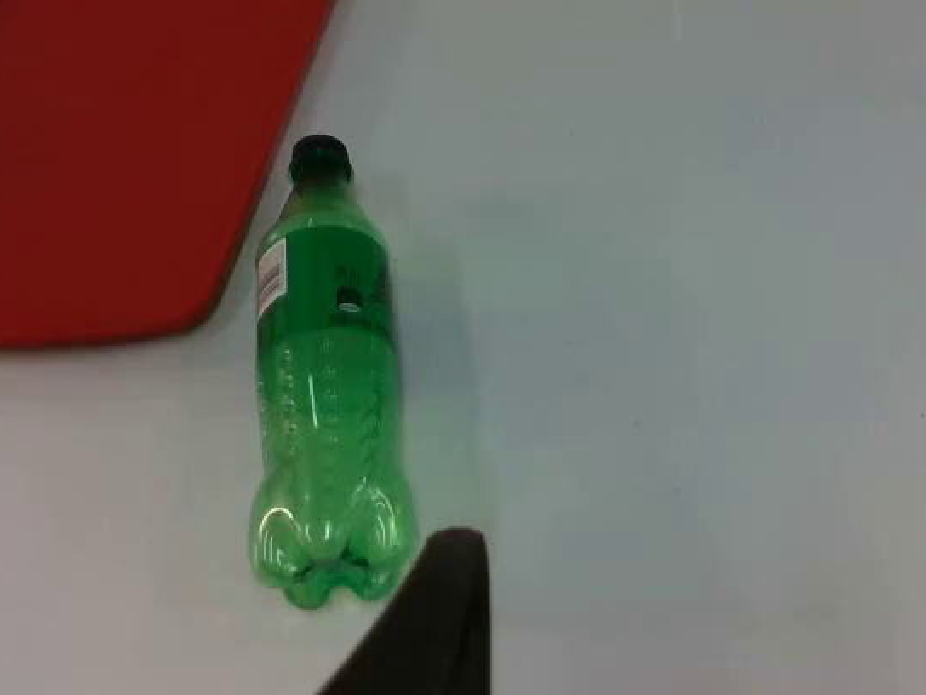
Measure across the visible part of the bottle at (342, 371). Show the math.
Actual size ≈ 5.6 cm
Opposite edges: (257, 371), (397, 371)
Size in pixels = 397 - 257 = 140 px
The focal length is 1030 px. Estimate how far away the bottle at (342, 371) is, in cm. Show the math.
Depth = focal length · actual size / size in pixels = 1030 · 5.6 / 140 = 41.2 cm
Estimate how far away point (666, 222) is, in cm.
53.4
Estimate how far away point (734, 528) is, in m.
0.421
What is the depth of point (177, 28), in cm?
64.8
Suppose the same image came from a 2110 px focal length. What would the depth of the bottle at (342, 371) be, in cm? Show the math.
Depth = focal length · actual size / size in pixels = 2110 · 5.6 / 140 = 84.4 cm
